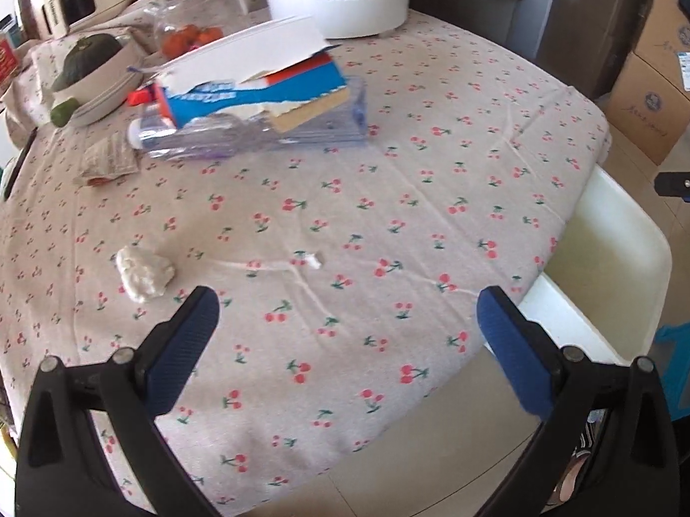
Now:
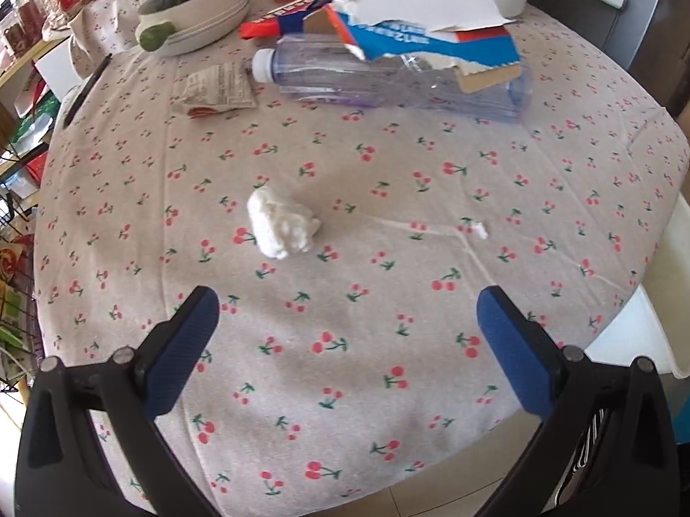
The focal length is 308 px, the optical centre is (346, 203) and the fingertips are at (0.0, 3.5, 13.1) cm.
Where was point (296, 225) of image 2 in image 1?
[143, 276]
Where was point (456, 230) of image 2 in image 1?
[289, 263]
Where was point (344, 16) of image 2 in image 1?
[164, 89]
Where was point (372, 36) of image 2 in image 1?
[185, 103]
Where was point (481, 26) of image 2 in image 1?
[292, 63]
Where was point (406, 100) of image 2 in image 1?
[254, 145]
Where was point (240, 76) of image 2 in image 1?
[125, 144]
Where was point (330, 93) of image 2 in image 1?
[186, 152]
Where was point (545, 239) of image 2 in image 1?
[389, 260]
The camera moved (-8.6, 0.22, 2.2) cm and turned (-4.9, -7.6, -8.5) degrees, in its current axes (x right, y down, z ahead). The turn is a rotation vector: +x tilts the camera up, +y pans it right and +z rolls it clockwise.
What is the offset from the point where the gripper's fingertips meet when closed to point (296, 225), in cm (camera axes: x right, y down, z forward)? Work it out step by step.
In image 1: (143, 276)
Lens distortion: too large to triangulate
Depth by eye ≈ 16.2 cm
Right of the camera = (x − centre x) × depth / focal length = (296 − 346) × 16.2 / 308 = -2.6 cm
Down from the camera = (y − centre y) × depth / focal length = (225 − 203) × 16.2 / 308 = 1.2 cm
Offset = (right, down, depth) − fingertips = (-2.6, 1.2, 16.2) − (0.0, 3.5, 13.1) = (-2.6, -2.3, 3.1) cm
Between the fingers? no
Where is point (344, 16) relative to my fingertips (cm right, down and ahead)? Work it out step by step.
In image 1: (164, 89)
Lens distortion: too large to triangulate
Depth by eye ≈ 15.9 cm
Right of the camera ≈ -0.2 cm
Down from the camera ≈ -11.2 cm
Offset = (right, down, depth) − fingertips = (-0.2, -11.2, 15.9) − (0.0, 3.5, 13.1) = (-0.2, -14.7, 2.8) cm
Between the fingers? no
